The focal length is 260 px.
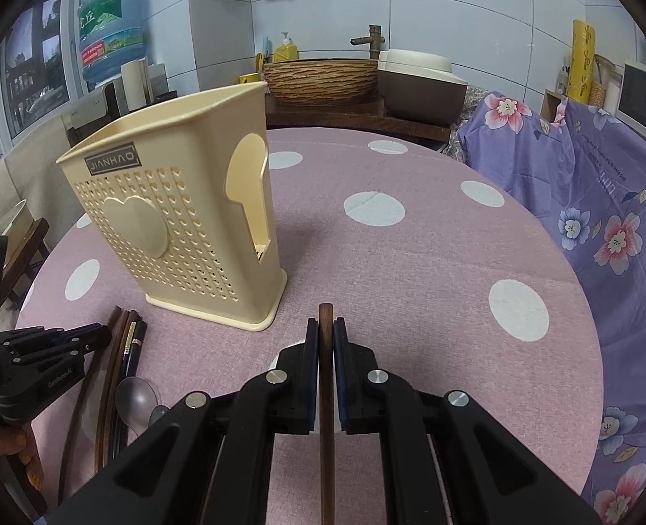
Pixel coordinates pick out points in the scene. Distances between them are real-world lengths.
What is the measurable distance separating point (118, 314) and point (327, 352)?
213 mm

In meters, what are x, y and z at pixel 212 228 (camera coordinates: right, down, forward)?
(-0.052, -0.016, 0.114)

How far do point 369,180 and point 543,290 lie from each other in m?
0.254

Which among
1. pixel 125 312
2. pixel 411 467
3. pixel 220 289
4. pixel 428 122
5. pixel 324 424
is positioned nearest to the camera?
pixel 411 467

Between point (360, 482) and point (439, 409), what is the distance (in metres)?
0.098

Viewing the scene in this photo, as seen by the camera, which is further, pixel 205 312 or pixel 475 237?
pixel 475 237

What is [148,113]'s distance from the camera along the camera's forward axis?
13.4cm

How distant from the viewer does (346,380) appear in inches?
2.87

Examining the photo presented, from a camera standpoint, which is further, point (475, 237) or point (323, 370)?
point (475, 237)

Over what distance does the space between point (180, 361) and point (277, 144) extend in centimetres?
39.9

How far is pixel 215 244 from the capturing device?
0.123 meters

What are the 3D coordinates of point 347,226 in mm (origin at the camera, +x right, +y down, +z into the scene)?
(26, -37, 267)

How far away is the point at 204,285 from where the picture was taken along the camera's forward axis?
0.518 ft

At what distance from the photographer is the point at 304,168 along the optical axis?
36.5 cm

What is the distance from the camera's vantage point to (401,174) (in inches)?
13.64

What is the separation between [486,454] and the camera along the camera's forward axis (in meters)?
0.043

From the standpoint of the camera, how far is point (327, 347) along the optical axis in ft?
0.355

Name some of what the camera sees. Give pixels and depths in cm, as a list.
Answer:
- cream holder (188, 223): 11.4 cm
